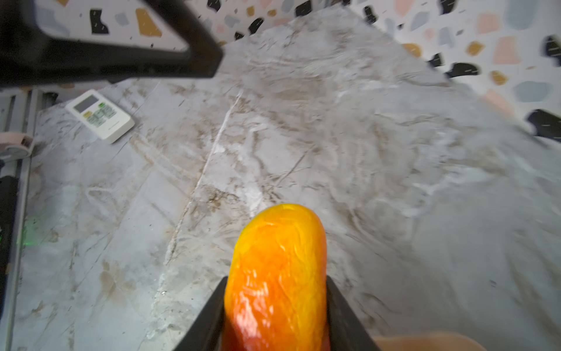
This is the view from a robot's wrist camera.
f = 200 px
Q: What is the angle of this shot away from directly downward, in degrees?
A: approximately 29°
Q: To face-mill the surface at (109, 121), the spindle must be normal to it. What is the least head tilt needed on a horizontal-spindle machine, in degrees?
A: approximately 89°
